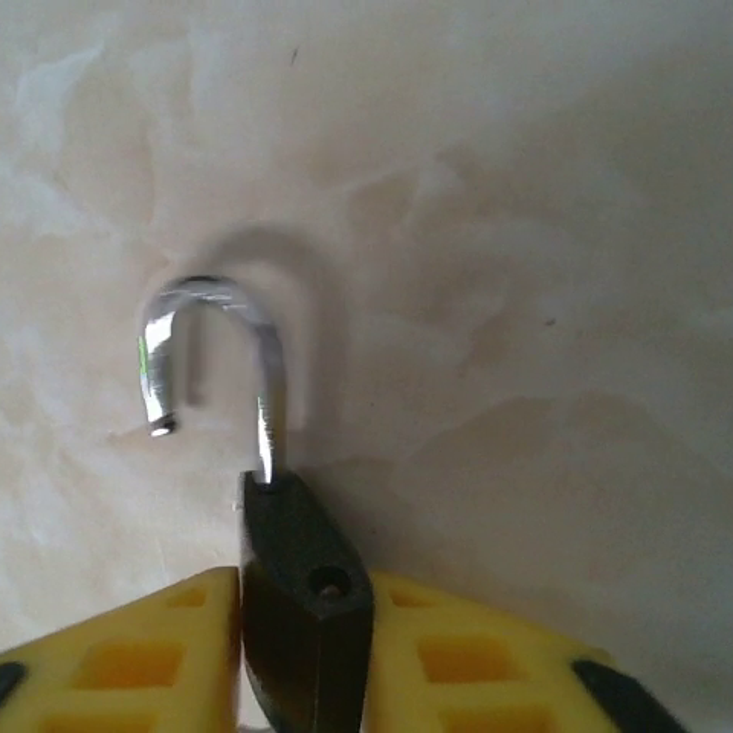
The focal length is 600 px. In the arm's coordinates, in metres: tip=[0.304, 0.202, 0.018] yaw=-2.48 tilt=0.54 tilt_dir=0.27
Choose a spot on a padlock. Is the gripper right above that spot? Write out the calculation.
Padlock: at (303, 603)
Spot straight below the gripper: (299, 599)
Gap right in the picture ≈ 0.009 m
Gap up in the picture ≈ 0.012 m
Picture right, in the arm's axes = (cos(yaw), sin(yaw)) = (cos(-2.48), sin(-2.48)) = (-0.789, -0.614)
Picture up, in the arm's axes = (-sin(yaw), cos(yaw)) = (0.614, -0.789)
Move = gap right × picture right + gap up × picture up = 0.009 × (-0.789, -0.614) + 0.012 × (0.614, -0.789) = (0.000, -0.015) m
New position = tip + move = (0.304, 0.202) + (0.000, -0.015) = (0.304, 0.187) m
Distance to move = √(0.000² + (-0.015)²) = 0.015 m
Lined up (within 0.02 m)? 0.015 < 0.02, so yes
